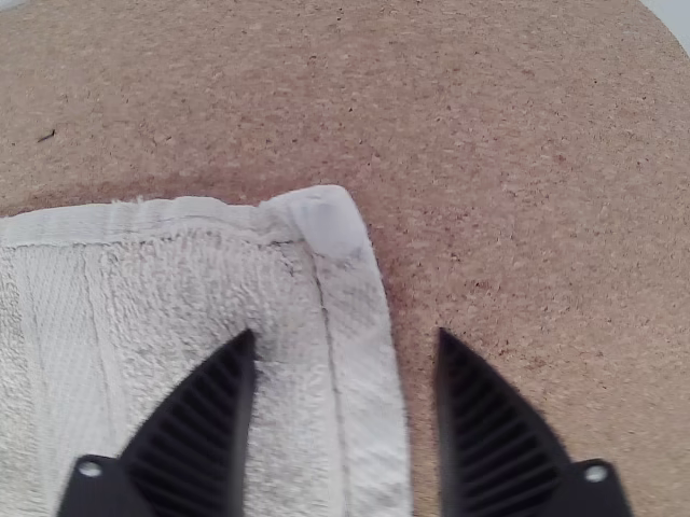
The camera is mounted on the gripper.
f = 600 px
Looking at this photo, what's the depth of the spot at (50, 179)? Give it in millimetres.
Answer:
around 130 mm
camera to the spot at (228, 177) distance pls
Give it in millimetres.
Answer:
around 129 mm
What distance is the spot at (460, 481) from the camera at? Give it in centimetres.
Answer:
around 9.6 cm
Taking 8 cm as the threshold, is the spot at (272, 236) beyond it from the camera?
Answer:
yes
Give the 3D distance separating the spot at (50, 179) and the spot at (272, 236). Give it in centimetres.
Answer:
around 6.1 cm
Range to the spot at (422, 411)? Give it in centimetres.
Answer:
around 12.5 cm
